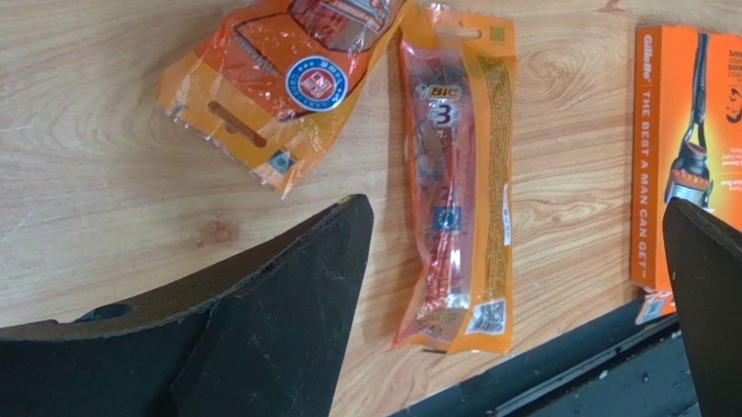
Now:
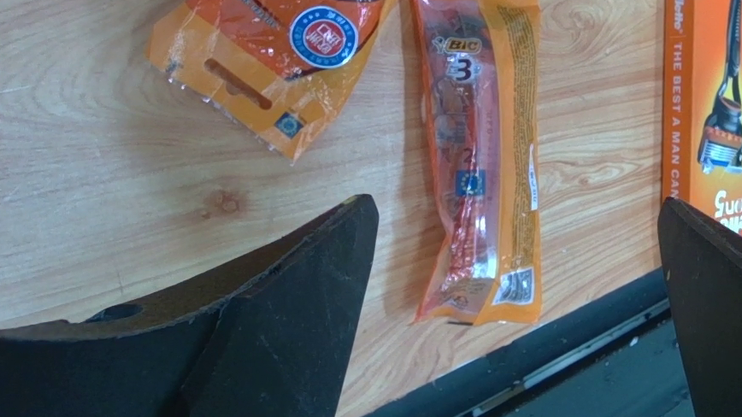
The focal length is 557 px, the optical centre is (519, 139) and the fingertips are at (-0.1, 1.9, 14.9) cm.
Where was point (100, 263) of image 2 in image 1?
[99, 286]
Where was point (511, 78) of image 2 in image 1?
[488, 122]
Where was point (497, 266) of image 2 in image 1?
[470, 297]
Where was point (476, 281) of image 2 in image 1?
[450, 311]
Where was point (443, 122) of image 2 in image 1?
[423, 162]
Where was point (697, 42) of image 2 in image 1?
[664, 90]
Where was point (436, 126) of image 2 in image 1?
[417, 165]
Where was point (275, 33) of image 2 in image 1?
[273, 79]
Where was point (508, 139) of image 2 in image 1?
[484, 178]
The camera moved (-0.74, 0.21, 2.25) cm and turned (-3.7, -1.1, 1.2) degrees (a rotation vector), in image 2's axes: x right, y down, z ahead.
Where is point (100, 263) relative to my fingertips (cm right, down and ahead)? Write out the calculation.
Match in image 1: (99, 286)
Lens distortion: small
With the camera's turn undone = (99, 286) rotated by (3.7, 1.1, -1.2) degrees = (124, 255)
Shift in x = 124 - 100 = 24 px
Pixels from centre = 124 - 519 = -395 px
Depth = (focal length * move right - pixels from centre * move ahead) / shift = (557 * (-0.74) - (-395) * 2.25) / 24 = (-412.18 - (-888.75)) / 24 = 476.57 / 24 = 19.9 cm
Right of the camera ≈ -15.2 cm
Down from the camera ≈ 4.5 cm
From the fingertips = (right, down, depth) - fingertips = (-15.2, 4.5, 19.9) - (-0.1, 1.9, 14.9) = (-15.1, 2.6, 5.0) cm
Between the fingers? no
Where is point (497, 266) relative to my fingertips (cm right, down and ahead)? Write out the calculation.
Match in image 1: (470, 297)
Lens distortion: small
With the camera's turn undone = (470, 297) rotated by (3.7, 1.1, -1.2) degrees = (484, 259)
Shift in x = 484 - 497 = -13 px
Pixels from centre = 484 - 519 = -35 px
Depth = (focal length * move right - pixels from centre * move ahead) / shift = (557 * (-0.74) - (-35) * 2.25) / (-13) = (-412.18 - (-78.75)) / (-13) = -333.43 / (-13) = 25.6 cm
Right of the camera = (x - centre x) * depth / focal length = (497 - 519) * 25.6 / 557 = -1.0 cm
Down from the camera = (y - centre y) * depth / focal length = (266 - 139) * 25.6 / 557 = 5.8 cm
From the fingertips = (right, down, depth) - fingertips = (-1.0, 5.8, 25.6) - (-0.1, 1.9, 14.9) = (-0.9, 3.9, 10.7) cm
Between the fingers? no
